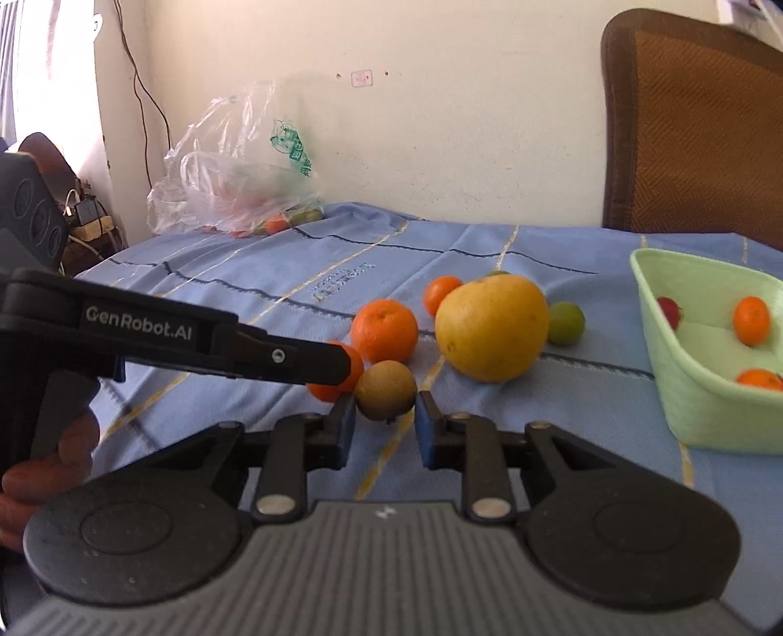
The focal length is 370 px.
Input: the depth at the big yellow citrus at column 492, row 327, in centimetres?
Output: Somewhere near 16.7 centimetres.
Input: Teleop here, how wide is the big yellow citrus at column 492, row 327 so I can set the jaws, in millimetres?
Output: Close to 61 millimetres.
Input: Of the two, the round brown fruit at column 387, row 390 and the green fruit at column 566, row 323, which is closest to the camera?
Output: The round brown fruit, by the look of it.
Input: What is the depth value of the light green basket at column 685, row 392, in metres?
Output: 0.119 metres from the camera.
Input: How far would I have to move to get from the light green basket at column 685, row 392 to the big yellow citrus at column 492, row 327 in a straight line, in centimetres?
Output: Approximately 10.1 centimetres.
